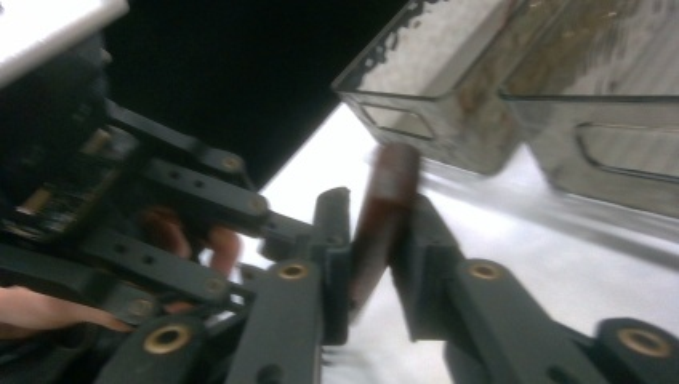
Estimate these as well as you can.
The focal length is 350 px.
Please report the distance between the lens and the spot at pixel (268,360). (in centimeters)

approximately 4.9 centimeters

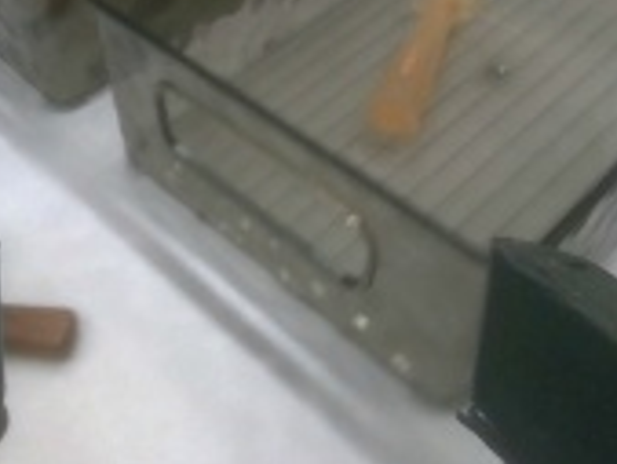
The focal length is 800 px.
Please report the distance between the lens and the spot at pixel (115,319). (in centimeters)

approximately 25.2 centimeters

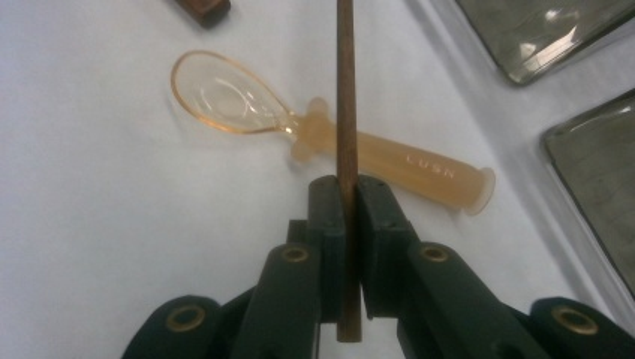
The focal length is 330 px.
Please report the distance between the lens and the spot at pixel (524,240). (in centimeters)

approximately 14.3 centimeters

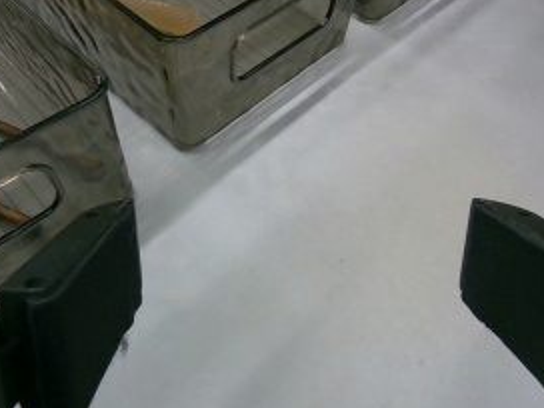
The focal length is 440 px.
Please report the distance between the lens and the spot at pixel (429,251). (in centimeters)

approximately 22.1 centimeters

